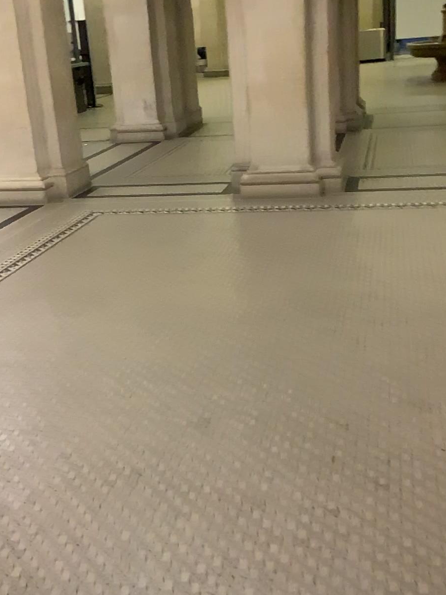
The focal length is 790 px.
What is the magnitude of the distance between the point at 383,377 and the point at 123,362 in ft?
3.99

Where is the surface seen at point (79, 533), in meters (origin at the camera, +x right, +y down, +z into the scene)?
(-0.46, 0.75, 2.52)

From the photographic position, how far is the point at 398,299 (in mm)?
4319

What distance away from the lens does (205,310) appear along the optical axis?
4.35 metres

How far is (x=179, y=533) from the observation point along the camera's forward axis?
2493 mm

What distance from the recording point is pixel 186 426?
314cm

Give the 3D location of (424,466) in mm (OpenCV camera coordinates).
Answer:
(698, 585, 2757)

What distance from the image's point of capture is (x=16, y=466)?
9.63 ft

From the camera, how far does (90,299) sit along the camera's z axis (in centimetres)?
466

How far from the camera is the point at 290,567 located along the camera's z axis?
2318mm

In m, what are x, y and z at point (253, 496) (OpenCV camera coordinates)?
(0.10, 0.66, 2.66)

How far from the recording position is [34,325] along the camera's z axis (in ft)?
14.2

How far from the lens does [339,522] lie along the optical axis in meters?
2.50
